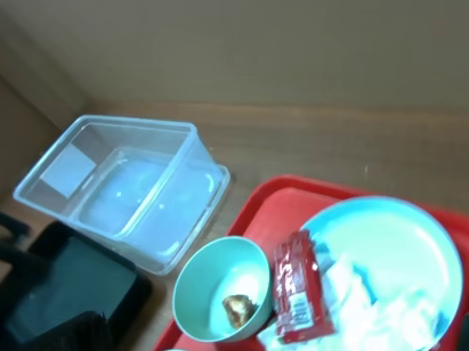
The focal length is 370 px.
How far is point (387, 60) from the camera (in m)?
0.46
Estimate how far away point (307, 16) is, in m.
0.45
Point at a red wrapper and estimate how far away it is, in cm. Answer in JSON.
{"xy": [304, 323], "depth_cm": 35.0}
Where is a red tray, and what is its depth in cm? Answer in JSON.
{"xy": [289, 197], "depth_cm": 49.7}
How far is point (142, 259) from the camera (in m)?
0.51
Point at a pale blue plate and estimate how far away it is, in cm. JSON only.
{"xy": [374, 229], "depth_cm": 41.6}
